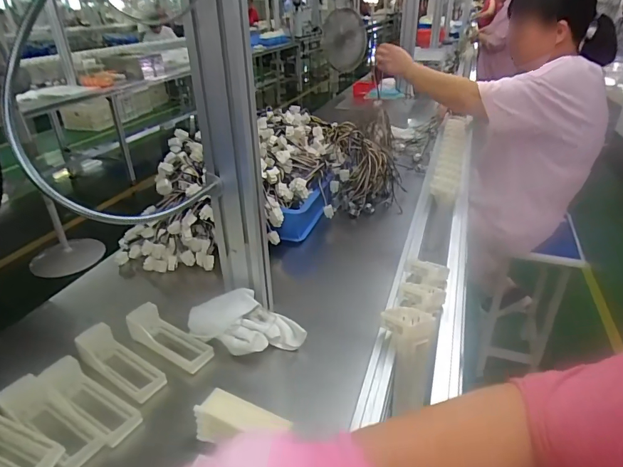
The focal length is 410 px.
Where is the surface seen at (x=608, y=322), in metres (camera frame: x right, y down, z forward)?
(1.100, 0.328, 1.504)

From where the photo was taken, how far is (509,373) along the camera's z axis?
1.537 metres

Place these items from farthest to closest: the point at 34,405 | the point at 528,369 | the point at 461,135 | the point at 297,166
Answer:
the point at 528,369
the point at 461,135
the point at 297,166
the point at 34,405

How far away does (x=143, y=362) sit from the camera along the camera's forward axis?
657 mm

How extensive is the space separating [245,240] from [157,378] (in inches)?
10.14

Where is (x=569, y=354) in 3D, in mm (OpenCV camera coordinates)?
(982, 461, 1542)

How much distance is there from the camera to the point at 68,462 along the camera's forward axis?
51.9 cm

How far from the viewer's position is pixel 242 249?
28.38 inches

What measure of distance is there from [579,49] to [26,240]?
2.636 m

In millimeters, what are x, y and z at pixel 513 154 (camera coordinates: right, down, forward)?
(567, -221, 1137)

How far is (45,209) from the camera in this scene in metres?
2.254

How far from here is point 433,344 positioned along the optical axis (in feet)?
1.709

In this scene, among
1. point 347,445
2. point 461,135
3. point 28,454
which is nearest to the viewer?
point 347,445

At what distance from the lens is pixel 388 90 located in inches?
77.55

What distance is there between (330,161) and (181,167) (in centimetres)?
42.1

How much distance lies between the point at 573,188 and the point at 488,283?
47.6cm

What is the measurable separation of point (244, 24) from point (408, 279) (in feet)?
1.480

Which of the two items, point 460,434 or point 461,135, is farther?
point 461,135

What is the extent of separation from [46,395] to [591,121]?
4.437 ft

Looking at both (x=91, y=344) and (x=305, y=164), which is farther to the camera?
(x=305, y=164)

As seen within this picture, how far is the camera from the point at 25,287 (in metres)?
2.292

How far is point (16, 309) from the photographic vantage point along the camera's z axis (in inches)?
89.38
